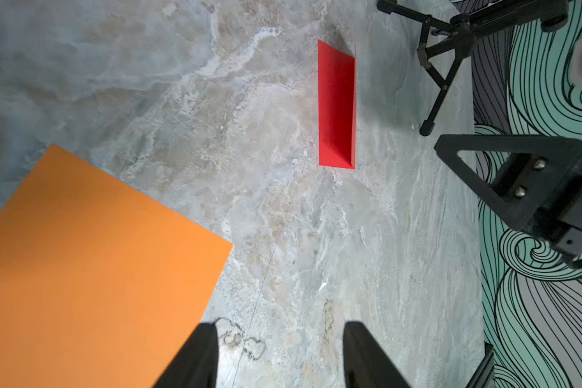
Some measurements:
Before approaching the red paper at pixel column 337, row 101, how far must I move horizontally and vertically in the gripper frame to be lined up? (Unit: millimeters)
The in-plane displacement from the gripper axis to the red paper at pixel column 337, row 101 amounts to 62 mm right and 37 mm up.
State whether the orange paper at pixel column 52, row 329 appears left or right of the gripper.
I'd say left.
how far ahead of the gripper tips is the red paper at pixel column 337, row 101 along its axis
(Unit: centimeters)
The red paper at pixel column 337, row 101: 22.6 cm.
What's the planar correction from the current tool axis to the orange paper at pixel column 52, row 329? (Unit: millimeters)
It's 115 mm left and 31 mm down in the gripper's frame.
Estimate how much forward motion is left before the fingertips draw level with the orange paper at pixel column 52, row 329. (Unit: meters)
Approximately 0.025 m.
